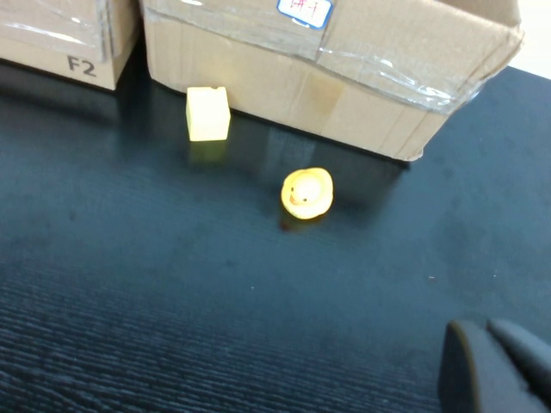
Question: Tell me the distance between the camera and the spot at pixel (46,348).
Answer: About 15.4 inches.

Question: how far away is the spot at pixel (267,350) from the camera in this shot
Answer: About 16.7 inches.

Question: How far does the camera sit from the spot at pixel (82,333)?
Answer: About 15.8 inches.

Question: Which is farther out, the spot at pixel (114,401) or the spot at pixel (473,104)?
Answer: The spot at pixel (473,104).

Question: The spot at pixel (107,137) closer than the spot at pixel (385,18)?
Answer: No.

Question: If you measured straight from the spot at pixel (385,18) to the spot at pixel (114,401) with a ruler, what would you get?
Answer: About 13.6 inches.

